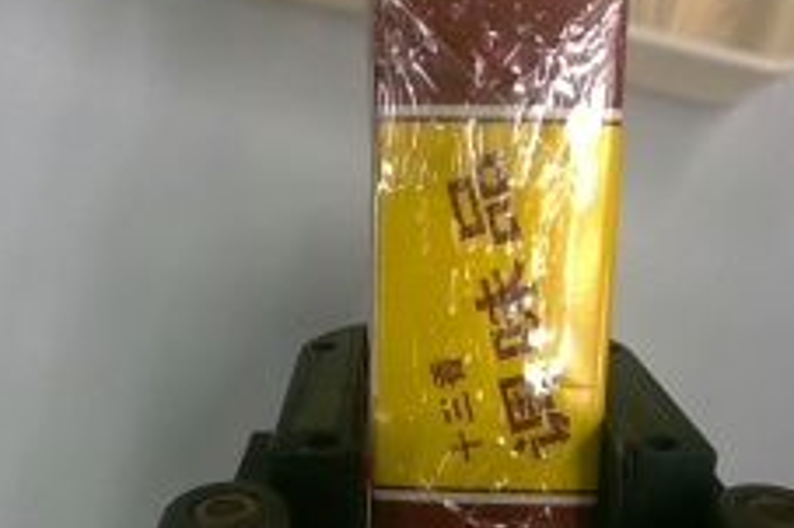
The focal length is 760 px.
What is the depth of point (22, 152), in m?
0.255
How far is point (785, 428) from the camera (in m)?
0.250
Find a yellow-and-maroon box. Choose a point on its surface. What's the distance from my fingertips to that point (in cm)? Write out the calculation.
Where the fingertips would meet: at (453, 418), depth ≈ 11.4 cm
Yellow-and-maroon box: at (498, 61), depth ≈ 8.3 cm
Forward = object depth - fingertip depth = 8.3 - 11.4 = -3.1 cm
Right of the fingertips ≈ 0.2 cm
Down from the fingertips ≈ -4.1 cm
Straight-line distance = sqrt(forward^2 + right^2 + down^2) = sqrt((-3.1)^2 + 0.2^2 + (-4.1)^2) = 5.1 cm
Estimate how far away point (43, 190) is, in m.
0.255
